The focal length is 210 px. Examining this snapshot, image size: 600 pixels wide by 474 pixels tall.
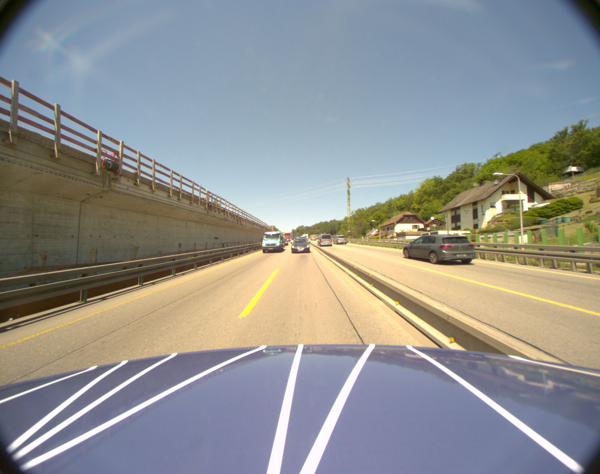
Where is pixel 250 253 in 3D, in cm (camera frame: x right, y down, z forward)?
(-564, 157, 2340)

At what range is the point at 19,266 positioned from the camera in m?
6.93

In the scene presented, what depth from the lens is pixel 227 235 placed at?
27.3 meters

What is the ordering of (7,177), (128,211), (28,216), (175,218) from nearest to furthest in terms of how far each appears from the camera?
(7,177) → (28,216) → (128,211) → (175,218)

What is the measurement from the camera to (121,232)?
10.9 meters

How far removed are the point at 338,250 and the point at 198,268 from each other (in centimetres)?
1457

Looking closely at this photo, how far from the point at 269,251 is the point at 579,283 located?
22075 millimetres

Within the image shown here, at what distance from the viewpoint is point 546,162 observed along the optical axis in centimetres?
6985

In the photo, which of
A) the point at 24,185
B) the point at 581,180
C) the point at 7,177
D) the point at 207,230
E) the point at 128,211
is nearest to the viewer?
the point at 7,177

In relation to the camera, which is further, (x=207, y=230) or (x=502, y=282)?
(x=207, y=230)

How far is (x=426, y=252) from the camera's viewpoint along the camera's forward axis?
10872 mm

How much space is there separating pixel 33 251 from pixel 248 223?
27.7 m

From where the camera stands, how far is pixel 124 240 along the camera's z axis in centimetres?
1110

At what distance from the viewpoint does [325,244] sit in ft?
98.0

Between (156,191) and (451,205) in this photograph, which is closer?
(156,191)

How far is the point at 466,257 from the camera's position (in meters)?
8.36

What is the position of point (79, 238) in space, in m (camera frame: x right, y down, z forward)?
(-9.27, -0.02, 8.80)

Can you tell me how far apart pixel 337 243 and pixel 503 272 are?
2813 cm

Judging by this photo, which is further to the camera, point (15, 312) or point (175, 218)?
point (175, 218)

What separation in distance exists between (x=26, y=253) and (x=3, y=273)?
801 mm

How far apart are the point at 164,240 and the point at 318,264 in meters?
10.6

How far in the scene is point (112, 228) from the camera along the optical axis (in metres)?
10.3

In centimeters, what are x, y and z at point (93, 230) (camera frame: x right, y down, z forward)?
(-927, -40, 939)
